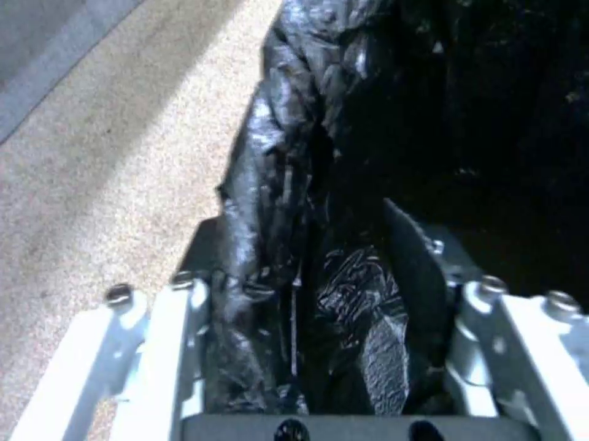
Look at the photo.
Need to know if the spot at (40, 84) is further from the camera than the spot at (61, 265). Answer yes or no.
yes

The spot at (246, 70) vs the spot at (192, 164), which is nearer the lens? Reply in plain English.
The spot at (192, 164) is nearer the lens.

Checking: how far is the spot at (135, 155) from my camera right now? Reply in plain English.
The spot at (135, 155) sits about 35cm away.

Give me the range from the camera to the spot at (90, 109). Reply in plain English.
Close to 37cm.

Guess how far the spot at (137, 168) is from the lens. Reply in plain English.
Estimated at 35cm.

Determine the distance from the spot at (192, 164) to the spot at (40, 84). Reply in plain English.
Looks like 21cm.

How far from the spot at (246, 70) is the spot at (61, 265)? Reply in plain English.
Just about 28cm.

